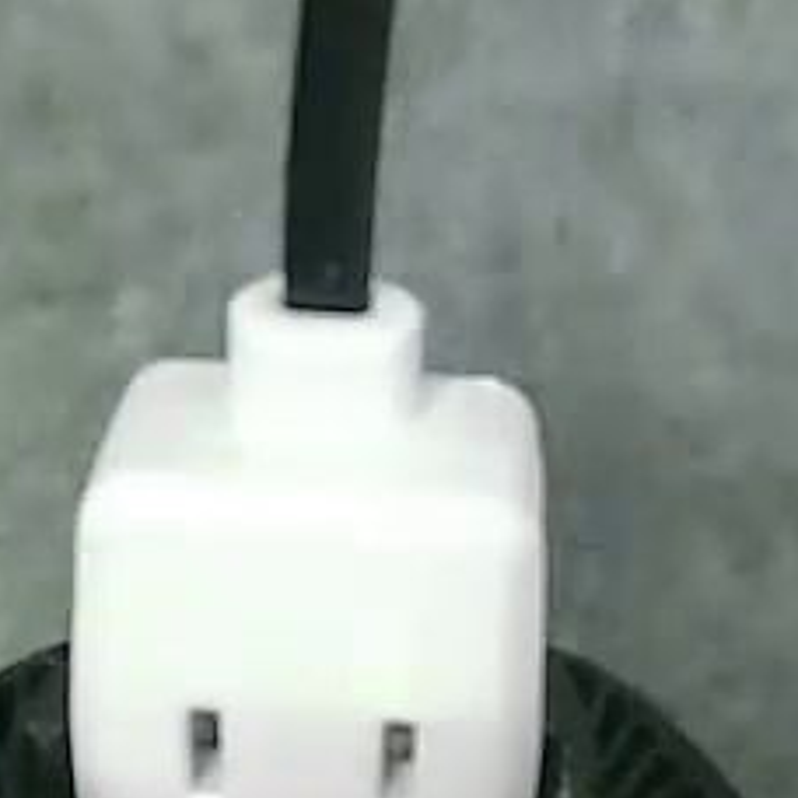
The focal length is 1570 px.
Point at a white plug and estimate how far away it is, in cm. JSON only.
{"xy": [295, 701], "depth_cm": 11.0}
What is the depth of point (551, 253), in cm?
15.1
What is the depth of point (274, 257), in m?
0.144
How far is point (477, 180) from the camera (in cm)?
14.9
